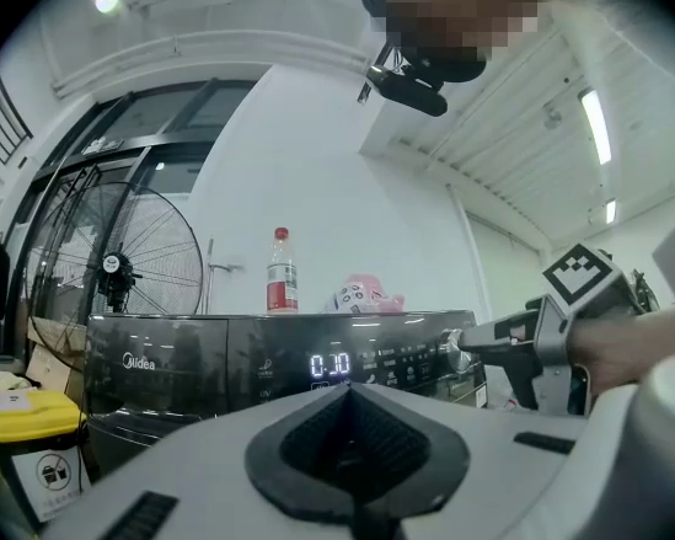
Operator: At what distance from the camera does the display located at (330,365) appear? [inches]
Robot: 6.6 inches.
Operator: whats closer to the camera the surface at (208,348) or the dial located at (453,348)
Robot: The surface at (208,348).
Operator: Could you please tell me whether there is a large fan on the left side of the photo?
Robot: Yes, there is.
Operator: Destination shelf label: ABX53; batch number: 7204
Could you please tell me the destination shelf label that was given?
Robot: ABX53
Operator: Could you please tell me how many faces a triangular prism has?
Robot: Five faces.
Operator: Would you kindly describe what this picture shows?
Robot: A wide-angle view shows a gripper in front of a glossy dark Midea appliance with a lit display, with items on top of it in a bright white room.
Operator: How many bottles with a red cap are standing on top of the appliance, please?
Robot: There is one bottle with a red cap.
Operator: Distance of the pink toy located at (360,297) relative to the dial located at (453,348)? [inches]
Robot: 12.1 inches.
Operator: In terms of depth, which comes first from the camera: the pink toy located at (360,297) or the bottle located at (279,274)?
Robot: The bottle.
